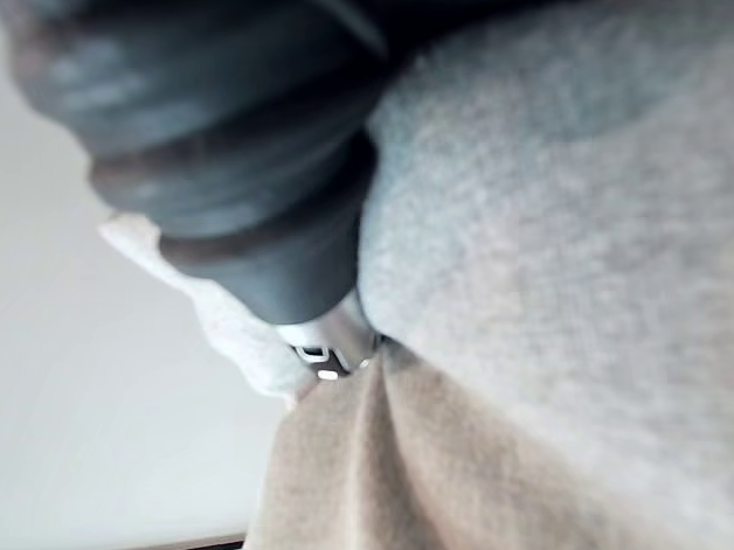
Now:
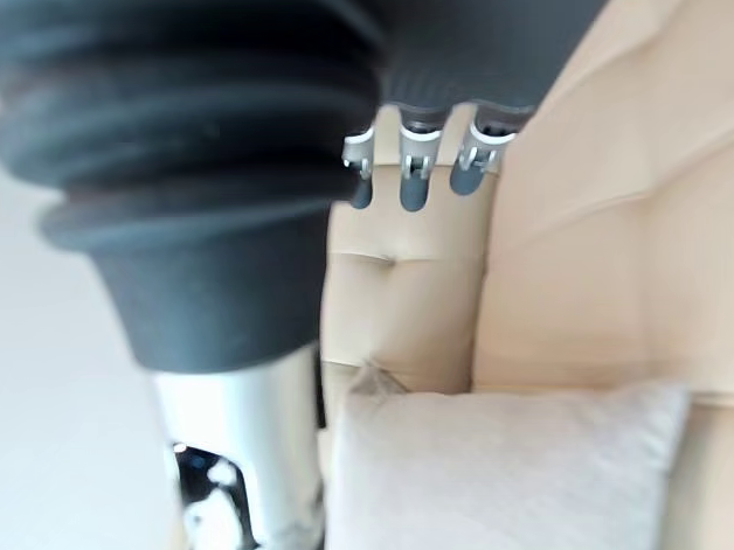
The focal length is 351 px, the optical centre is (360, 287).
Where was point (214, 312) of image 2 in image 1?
moved
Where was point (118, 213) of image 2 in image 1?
moved
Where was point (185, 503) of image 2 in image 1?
moved
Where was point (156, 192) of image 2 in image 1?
moved
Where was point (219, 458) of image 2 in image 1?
moved
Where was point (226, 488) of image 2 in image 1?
moved
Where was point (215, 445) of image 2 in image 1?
moved
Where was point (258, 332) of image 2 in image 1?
on the gripper
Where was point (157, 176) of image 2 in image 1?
moved
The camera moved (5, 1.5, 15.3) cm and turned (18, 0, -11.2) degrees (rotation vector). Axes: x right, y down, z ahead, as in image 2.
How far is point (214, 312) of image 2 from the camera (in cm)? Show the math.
Match in image 1: it moved, so can't triangulate
Depth ≈ 6.8 cm
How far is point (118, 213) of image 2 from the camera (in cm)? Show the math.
Match in image 1: it moved, so can't triangulate
Depth ≈ 5.6 cm
